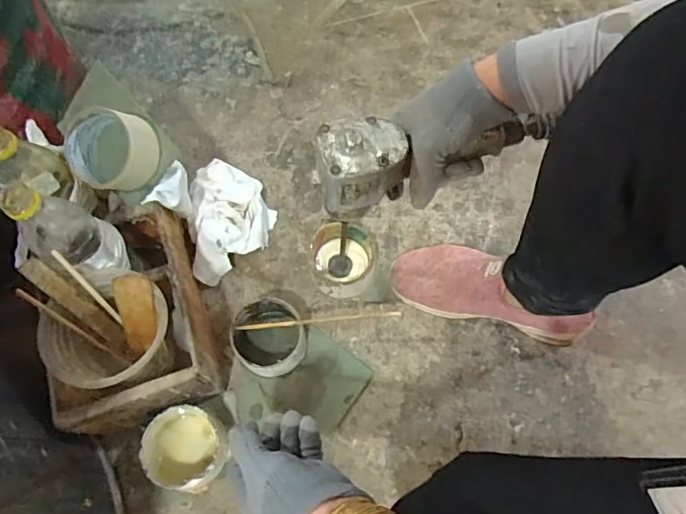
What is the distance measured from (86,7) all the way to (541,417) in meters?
0.971

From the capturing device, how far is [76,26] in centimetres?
86.8

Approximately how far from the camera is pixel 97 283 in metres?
0.506

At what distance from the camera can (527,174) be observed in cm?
69.9

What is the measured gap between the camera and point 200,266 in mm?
637

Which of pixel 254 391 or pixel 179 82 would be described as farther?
pixel 179 82

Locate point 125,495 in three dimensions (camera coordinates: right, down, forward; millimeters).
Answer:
(-241, 264, 557)

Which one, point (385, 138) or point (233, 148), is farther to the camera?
point (233, 148)

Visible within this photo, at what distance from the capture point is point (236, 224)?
0.646 meters

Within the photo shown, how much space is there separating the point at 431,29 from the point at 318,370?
580 millimetres

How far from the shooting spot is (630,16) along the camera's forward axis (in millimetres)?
321

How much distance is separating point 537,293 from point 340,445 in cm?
27.4

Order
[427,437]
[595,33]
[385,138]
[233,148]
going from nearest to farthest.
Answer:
[595,33], [385,138], [427,437], [233,148]

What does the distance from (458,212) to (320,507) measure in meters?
0.448

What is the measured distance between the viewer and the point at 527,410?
58.0cm

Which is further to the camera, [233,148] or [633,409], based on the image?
[233,148]

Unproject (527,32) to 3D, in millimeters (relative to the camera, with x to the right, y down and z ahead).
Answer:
(300, -365, 818)

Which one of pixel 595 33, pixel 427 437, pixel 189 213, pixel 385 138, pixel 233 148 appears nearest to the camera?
pixel 595 33

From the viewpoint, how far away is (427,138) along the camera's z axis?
1.265ft

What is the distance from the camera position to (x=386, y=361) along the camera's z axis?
0.608m

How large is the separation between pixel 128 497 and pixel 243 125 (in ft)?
1.679

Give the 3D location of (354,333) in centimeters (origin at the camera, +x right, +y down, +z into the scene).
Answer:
(1.4, 9.4, 62.1)

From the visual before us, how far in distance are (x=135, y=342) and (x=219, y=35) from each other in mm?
547
